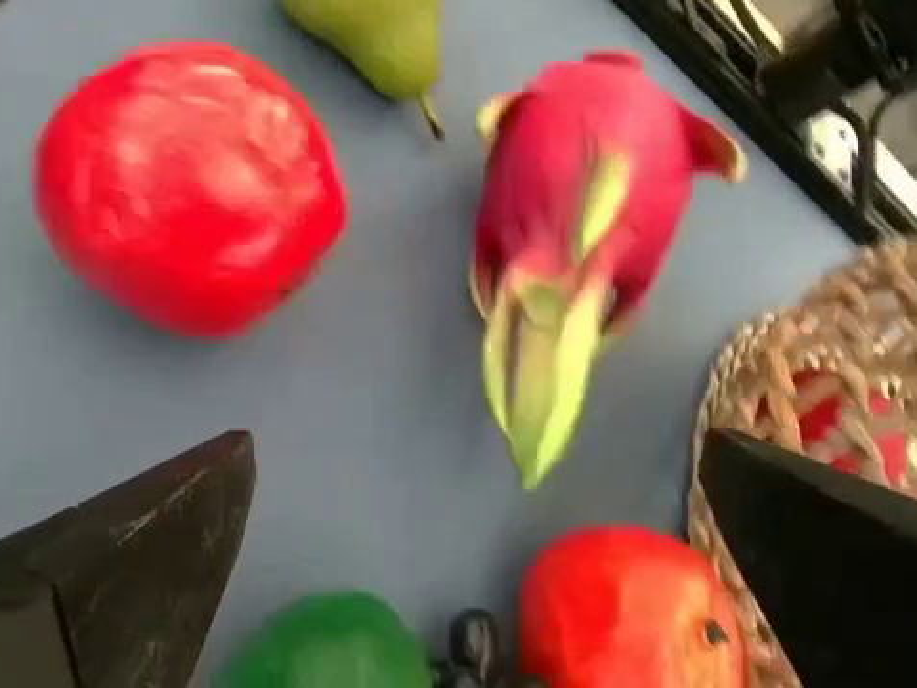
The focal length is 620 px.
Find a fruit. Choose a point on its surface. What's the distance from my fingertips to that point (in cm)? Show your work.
Where the fingertips would meet: at (477, 452), depth ≈ 10.9 cm
Fruit: at (191, 199), depth ≈ 15.0 cm
Ahead = object depth − fingertip depth = 15.0 − 10.9 = 4.1 cm
Right of the fingertips ≈ -6.5 cm
Down from the fingertips ≈ -5.4 cm
Total distance = √(ahead² + right² + down²) = √(4.1² + (-6.5)² + (-5.4)²) = 9.4 cm
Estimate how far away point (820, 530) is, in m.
0.08
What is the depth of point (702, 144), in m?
0.24
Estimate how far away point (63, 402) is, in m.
0.18
